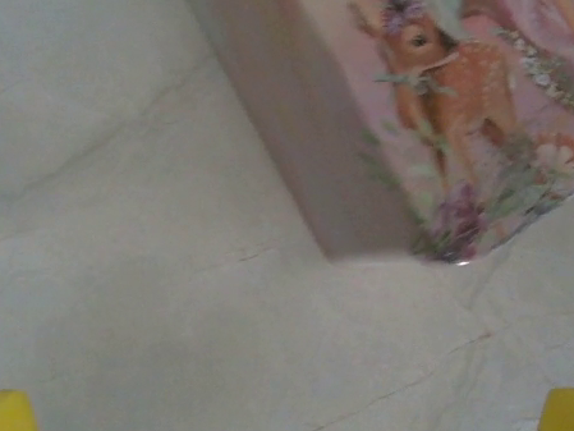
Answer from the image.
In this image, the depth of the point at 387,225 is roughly 6 in.
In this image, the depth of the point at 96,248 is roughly 8 in.
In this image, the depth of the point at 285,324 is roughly 9 in.
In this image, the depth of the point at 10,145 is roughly 8 in.
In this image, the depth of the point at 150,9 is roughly 9 in.
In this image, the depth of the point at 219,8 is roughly 8 in.
